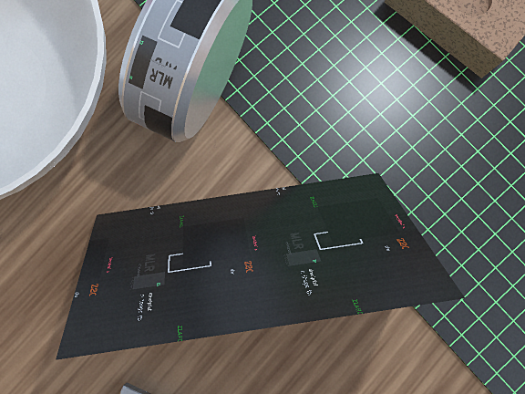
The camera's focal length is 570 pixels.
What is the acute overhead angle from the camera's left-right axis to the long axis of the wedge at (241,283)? Approx. 9 deg.
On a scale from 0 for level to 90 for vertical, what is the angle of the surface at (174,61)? Approx. 24 deg.
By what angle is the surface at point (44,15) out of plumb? Approx. 52 deg.
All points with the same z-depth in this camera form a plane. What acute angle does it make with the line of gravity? Approx. 82 deg.
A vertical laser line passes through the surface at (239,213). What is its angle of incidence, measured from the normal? Approx. 54 deg.
